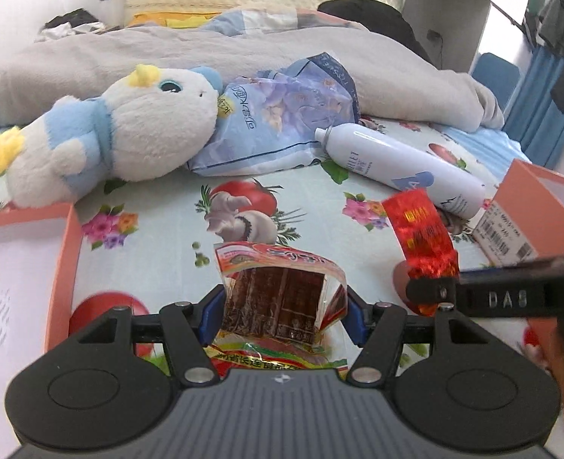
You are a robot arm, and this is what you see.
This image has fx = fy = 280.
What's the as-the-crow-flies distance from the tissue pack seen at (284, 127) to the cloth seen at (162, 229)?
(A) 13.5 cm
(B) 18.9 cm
B
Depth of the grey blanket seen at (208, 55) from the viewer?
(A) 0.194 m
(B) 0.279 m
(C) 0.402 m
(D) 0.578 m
C
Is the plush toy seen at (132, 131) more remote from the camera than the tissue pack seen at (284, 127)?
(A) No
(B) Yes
A
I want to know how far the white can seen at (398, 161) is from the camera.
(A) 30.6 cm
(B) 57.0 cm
A
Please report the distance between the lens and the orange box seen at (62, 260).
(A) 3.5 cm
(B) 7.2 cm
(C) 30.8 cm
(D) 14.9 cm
D
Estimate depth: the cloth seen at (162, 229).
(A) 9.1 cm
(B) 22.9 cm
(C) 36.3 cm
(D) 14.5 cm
B
